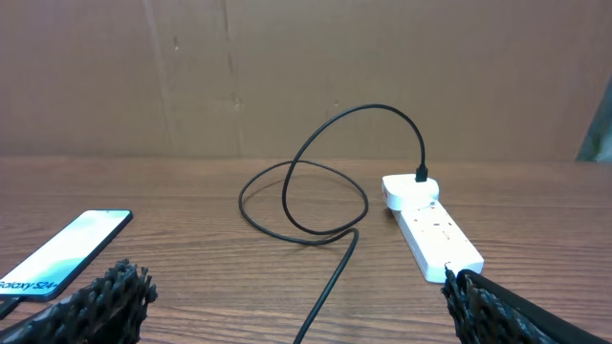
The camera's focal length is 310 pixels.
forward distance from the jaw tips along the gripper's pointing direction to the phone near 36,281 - 0.180 meters
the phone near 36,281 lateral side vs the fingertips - Left
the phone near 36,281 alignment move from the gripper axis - Left: 0.290 meters, down: 0.177 meters
